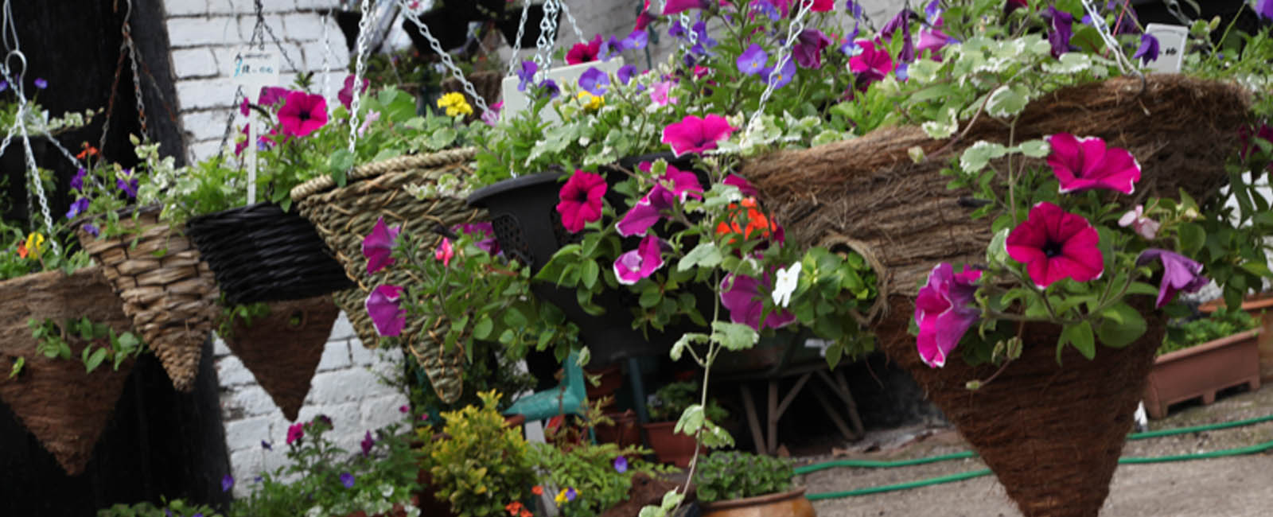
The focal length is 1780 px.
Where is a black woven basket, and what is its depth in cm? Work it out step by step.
Location: (266, 254)
Edges: (186, 229), (353, 284)
Apparent span = sqrt((353 - 186)**2 + (284 - 229)**2) = 176 px
Physical span ~ 28.0 cm
Depth = focal length * physical span / apparent span = 1780 * 28.0 / 176 = 283.2 cm
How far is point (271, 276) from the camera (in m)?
2.830
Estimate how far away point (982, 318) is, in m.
1.999
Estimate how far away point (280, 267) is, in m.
2.830
